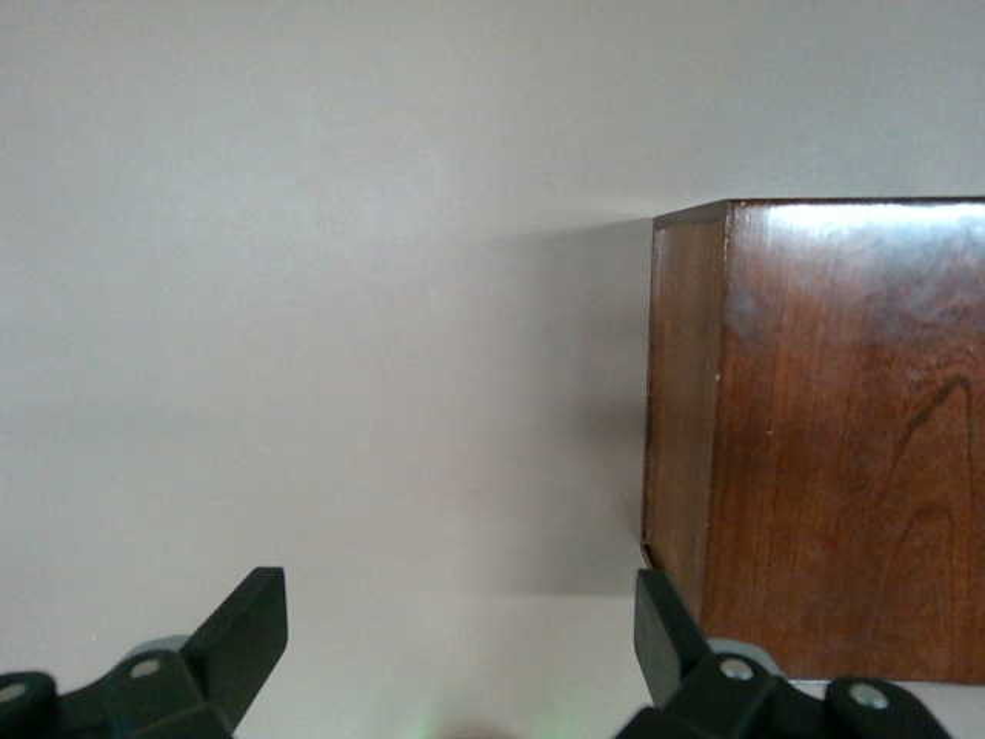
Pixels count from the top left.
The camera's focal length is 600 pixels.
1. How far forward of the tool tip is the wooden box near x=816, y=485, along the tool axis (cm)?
23.7
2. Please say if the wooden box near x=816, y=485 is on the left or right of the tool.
right
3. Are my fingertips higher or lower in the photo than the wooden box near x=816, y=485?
lower
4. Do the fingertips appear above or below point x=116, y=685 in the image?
above
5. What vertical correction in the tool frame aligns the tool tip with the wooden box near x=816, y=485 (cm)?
down by 3.3
